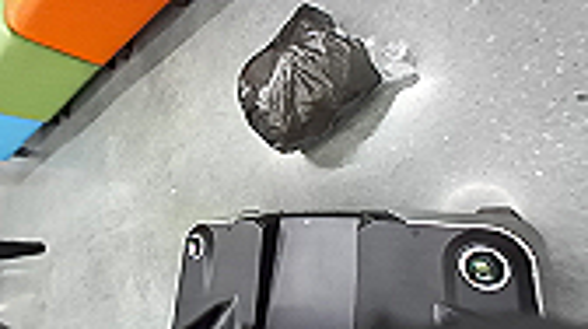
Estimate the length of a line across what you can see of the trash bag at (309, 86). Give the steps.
True size ≈ 22.7 cm
Opposite edges: (270, 47), (339, 117)
Size in pixels = √((339 - 270)² + (117 - 47)²) = 98 px
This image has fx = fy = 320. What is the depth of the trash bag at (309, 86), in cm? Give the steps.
Depth = focal length × true size / size in pixels = 320 × 22.7 / 98 = 74.1 cm
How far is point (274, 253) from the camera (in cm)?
63.3
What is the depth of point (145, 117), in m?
1.381
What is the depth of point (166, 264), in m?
1.173
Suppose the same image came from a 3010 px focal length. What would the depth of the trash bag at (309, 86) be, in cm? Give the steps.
Depth = focal length × true size / size in pixels = 3010 × 22.7 / 98 = 697.2 cm
